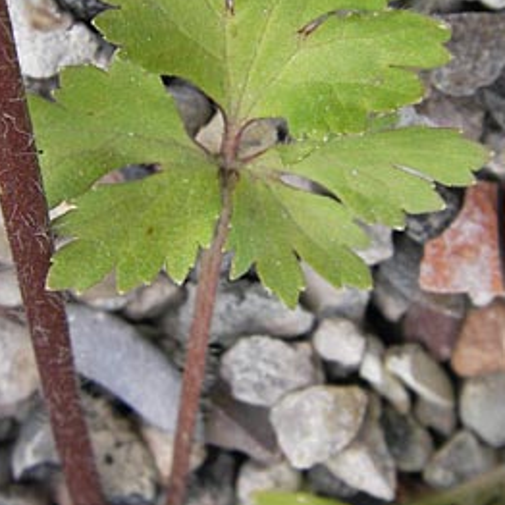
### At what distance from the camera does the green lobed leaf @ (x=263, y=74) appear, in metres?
approx. 0.155 m

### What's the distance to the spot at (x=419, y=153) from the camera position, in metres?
approx. 0.159 m

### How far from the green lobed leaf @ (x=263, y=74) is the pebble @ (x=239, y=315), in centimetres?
approx. 4.2 cm

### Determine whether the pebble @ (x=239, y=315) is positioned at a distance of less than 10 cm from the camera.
no

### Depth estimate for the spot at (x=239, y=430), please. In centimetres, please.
approx. 19.0 cm

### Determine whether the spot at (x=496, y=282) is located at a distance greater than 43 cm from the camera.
no

